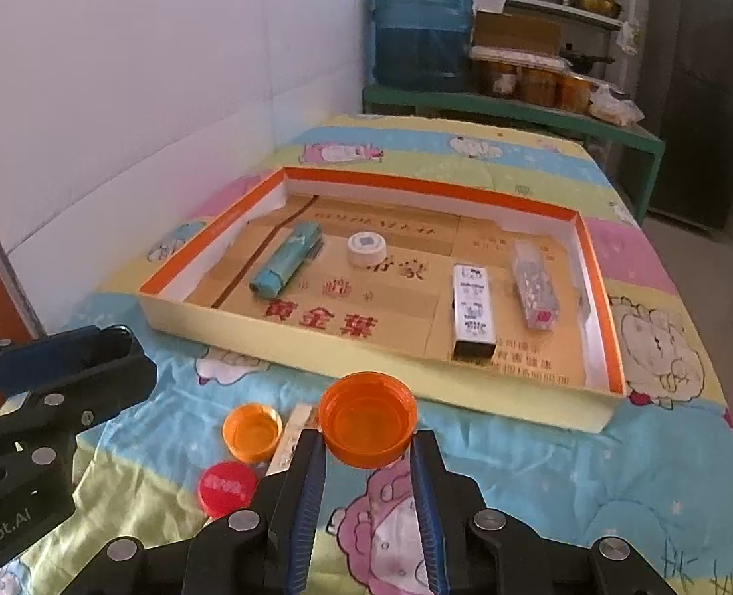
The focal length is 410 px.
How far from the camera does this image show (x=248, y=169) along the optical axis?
53.0 centimetres

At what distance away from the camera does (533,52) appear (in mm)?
913

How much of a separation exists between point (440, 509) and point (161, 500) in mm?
153

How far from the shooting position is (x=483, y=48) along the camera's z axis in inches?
36.16

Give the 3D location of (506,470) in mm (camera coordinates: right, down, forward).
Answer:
(69, 84, 180)

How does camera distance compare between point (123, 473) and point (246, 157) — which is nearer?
point (123, 473)

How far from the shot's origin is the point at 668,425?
0.19 m

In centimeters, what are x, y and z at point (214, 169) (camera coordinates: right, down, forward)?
(-18.3, -15.8, 45.6)

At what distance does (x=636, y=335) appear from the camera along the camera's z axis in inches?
10.09

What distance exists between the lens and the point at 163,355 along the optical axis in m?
0.23

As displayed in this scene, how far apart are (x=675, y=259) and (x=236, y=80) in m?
1.75

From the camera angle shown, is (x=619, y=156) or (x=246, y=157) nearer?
(x=246, y=157)

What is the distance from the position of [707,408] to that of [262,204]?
0.41 m

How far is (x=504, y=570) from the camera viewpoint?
2.29 inches

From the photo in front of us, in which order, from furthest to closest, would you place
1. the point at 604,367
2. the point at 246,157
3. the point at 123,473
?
1. the point at 246,157
2. the point at 604,367
3. the point at 123,473

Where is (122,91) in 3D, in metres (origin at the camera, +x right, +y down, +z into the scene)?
(-0.218, -0.191, 0.289)

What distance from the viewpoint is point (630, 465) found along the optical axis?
6.91 inches

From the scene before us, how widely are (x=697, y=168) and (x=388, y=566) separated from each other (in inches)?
88.17

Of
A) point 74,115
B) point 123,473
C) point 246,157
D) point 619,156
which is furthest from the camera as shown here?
point 619,156

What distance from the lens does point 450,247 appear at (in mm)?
333

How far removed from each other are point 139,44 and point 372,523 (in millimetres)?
423

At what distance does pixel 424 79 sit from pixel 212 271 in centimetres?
88.2

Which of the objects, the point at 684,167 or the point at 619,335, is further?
the point at 684,167
